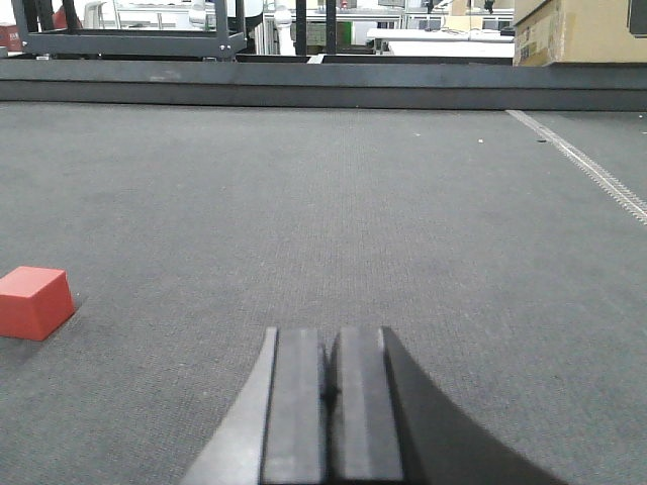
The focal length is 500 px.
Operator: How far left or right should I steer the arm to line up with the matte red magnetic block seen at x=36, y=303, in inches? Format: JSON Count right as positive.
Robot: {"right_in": -7.2}
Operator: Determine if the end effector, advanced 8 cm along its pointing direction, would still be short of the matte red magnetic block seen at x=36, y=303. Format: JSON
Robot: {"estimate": true}
